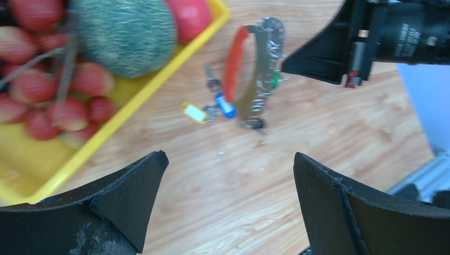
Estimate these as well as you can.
To remove the melon located at <126, 27> from the shot by discarding one half, right or left, which half goes?
[A] right
[B] left
[B]
Was the camera aimed too far right to have the melon located at <126, 27> centred?
[A] no
[B] yes
[B]
